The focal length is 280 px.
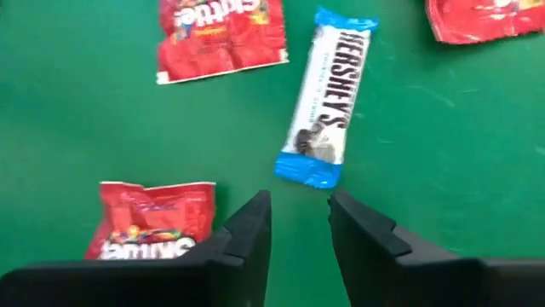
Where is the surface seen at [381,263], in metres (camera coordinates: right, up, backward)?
(0.024, -0.025, -0.064)

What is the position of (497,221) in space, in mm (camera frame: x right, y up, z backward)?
(98, -30, -121)

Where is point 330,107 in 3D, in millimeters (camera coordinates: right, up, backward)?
(28, 24, -142)

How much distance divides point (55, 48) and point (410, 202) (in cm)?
26.5

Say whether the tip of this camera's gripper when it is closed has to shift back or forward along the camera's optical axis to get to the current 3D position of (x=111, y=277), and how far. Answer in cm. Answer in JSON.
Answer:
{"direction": "back", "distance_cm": 7.5}

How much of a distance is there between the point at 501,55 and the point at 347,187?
0.098m

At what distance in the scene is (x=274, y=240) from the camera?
0.142 metres

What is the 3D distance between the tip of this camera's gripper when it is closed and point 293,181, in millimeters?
37

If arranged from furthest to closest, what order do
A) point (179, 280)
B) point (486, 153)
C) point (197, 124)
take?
point (197, 124) > point (486, 153) > point (179, 280)

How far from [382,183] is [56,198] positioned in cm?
20.3

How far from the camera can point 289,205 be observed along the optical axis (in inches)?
5.67

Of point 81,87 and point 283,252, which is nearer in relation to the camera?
point 283,252

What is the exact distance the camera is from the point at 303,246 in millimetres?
138

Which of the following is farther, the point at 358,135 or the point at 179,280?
the point at 358,135

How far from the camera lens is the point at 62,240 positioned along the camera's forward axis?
0.174m

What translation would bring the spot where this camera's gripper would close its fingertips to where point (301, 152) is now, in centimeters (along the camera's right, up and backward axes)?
(0.2, 1.9, -3.3)

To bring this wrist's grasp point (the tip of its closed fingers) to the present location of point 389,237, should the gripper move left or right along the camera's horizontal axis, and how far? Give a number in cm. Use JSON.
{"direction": "right", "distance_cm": 1.7}

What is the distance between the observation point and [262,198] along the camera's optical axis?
96 millimetres

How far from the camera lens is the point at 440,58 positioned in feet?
0.459

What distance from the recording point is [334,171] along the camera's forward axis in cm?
13.7

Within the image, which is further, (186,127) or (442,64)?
(186,127)

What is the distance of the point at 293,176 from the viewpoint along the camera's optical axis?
14.2cm

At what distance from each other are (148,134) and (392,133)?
0.468 feet

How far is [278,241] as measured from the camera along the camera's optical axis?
142 millimetres

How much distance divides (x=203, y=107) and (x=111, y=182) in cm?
6.9

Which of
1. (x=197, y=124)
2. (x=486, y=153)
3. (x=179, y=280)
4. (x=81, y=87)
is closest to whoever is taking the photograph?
(x=179, y=280)

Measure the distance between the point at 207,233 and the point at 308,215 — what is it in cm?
5.4
